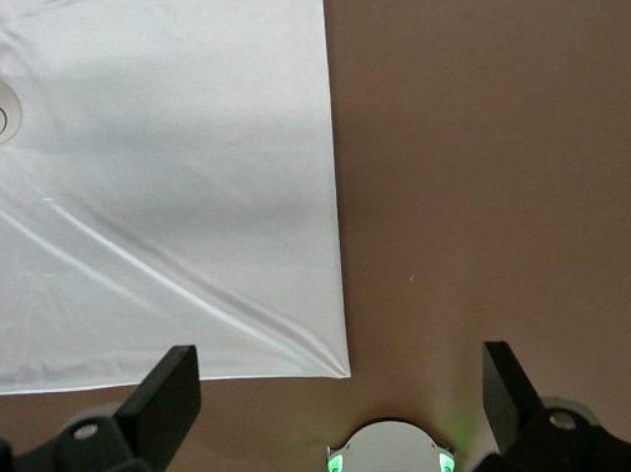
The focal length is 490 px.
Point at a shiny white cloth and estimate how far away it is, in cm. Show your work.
Pixel: (153, 215)
Opposite edges: (19, 133), (330, 133)
Size in the image = 330 - 19 = 311 px
True size: about 39.5 cm
Distance from the camera = focal length * true size / size in the image = 490 * 39.5 / 311 = 62.2 cm
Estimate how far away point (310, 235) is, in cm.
63.5
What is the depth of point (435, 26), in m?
0.567
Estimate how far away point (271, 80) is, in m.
0.585
